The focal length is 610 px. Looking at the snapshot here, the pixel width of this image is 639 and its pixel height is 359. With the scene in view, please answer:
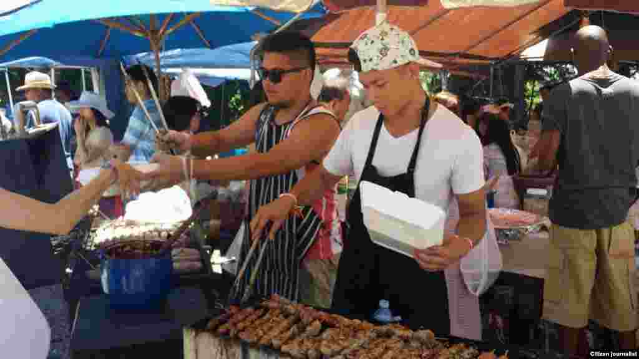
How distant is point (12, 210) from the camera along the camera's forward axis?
79.8 inches

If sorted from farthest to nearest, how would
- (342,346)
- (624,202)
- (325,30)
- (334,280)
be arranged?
1. (325,30)
2. (624,202)
3. (334,280)
4. (342,346)

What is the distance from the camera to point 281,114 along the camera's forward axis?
2840mm

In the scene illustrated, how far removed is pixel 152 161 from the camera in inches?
107

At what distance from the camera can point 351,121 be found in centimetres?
258

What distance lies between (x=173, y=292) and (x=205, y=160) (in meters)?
0.64

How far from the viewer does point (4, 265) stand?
6.91 ft

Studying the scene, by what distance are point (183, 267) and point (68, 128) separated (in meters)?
5.02

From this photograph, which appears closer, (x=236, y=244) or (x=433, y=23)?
(x=236, y=244)

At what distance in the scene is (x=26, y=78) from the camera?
301 inches

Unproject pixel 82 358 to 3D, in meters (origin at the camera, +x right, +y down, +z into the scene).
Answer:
(-0.90, 0.68, 2.30)

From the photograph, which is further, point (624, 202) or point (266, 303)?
point (624, 202)

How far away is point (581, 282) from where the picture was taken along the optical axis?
3527mm

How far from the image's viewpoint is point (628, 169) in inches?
136

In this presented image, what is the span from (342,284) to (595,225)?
1.73m

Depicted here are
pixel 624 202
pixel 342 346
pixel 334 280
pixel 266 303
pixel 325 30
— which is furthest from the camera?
pixel 325 30

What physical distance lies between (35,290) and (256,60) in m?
2.19

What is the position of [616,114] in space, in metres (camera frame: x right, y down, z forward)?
(1.66, -0.36, 3.42)

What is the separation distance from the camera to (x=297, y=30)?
5.70m

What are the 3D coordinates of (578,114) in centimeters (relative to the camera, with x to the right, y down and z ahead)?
(145, -37, 343)

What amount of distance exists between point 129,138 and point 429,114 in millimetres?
3254

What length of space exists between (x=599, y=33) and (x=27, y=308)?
126 inches

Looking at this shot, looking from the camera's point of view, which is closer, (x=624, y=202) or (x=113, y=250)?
(x=113, y=250)
